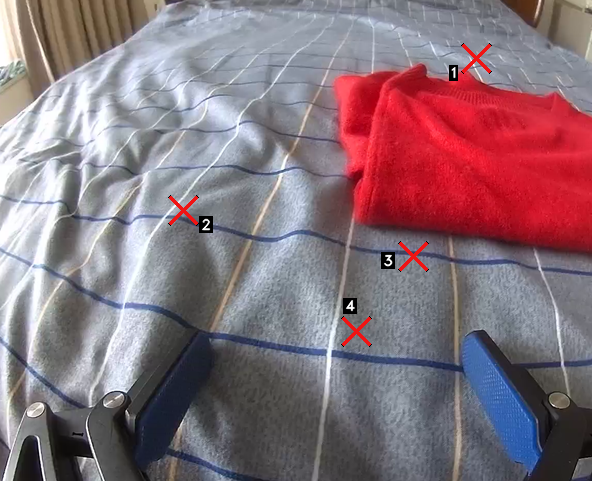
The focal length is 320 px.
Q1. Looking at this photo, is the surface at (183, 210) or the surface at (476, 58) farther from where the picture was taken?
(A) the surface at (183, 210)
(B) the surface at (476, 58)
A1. (B)

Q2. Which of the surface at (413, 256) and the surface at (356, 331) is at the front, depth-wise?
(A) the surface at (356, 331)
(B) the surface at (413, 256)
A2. (A)

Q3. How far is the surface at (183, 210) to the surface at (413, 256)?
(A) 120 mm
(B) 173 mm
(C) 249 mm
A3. (A)

